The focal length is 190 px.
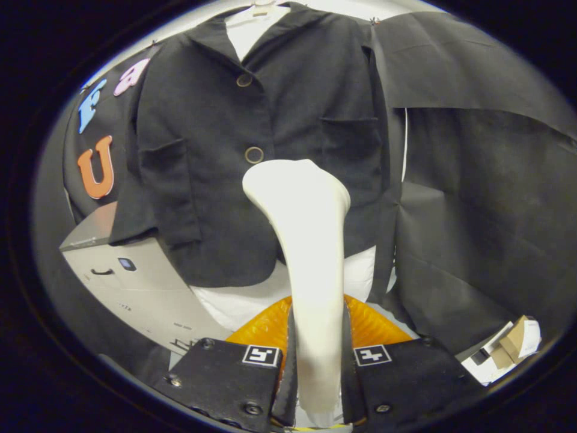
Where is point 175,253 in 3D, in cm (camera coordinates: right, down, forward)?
(-17.7, 6.2, 25.5)

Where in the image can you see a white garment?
(244,29)

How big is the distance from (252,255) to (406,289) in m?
1.02

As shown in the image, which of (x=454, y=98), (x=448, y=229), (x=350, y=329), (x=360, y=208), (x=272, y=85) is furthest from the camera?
(x=448, y=229)

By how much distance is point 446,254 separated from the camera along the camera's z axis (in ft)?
2.12

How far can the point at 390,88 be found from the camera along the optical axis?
0.57 metres

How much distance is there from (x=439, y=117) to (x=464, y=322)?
114.8 centimetres

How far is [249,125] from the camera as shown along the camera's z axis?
22.1 cm

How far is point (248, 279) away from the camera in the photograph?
0.27 metres

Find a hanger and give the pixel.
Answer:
(262,6)

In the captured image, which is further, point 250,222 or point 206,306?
point 206,306

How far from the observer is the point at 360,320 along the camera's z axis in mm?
92

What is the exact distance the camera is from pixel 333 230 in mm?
128

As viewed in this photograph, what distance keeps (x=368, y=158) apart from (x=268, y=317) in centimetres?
25.4

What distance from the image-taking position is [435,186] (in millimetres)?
638

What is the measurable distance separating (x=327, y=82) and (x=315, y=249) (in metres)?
0.27

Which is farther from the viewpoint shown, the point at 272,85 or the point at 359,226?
the point at 359,226

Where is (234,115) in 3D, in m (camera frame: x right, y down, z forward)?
(-0.077, -0.148, 0.212)

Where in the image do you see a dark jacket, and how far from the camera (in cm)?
(256,150), 23.4 cm

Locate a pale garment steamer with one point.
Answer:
(306, 252)

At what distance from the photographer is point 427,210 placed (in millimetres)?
702
